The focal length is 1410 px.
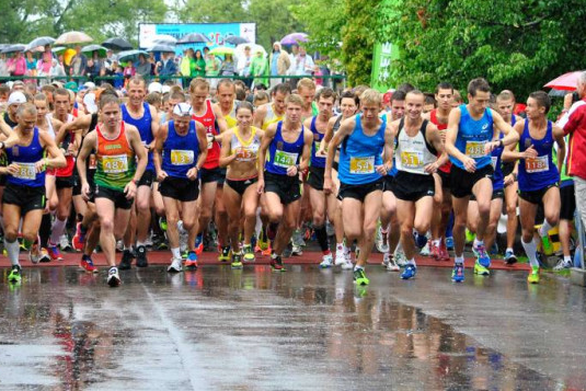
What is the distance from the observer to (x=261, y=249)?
740 inches

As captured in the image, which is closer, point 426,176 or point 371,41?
point 426,176

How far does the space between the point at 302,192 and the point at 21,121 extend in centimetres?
439

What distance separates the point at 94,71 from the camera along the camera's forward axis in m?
33.4

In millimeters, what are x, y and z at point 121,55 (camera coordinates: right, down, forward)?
(-4893, -3989, 39929)

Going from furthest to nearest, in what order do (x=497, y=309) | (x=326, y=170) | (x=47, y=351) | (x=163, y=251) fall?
1. (x=163, y=251)
2. (x=326, y=170)
3. (x=497, y=309)
4. (x=47, y=351)

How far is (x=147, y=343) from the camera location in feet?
33.1

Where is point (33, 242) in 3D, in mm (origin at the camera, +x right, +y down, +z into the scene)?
(-2933, 532, 15884)

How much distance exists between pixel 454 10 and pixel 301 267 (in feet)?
28.1

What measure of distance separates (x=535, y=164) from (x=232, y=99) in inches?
151

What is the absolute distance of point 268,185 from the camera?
53.6 ft

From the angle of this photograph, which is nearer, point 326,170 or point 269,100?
point 326,170

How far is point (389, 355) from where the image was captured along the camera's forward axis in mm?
9714

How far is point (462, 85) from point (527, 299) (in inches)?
471

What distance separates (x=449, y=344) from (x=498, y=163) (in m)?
6.45

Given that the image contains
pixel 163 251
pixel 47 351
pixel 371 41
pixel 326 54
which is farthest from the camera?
pixel 326 54

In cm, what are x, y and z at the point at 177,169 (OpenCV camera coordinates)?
(-131, -30, 1601)

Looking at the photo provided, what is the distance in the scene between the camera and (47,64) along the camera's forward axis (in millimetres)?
33184

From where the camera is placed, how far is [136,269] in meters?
16.1

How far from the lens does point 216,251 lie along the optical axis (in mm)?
19383

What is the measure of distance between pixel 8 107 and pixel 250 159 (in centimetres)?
334

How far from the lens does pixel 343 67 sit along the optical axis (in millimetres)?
41172

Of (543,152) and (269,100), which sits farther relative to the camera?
(269,100)
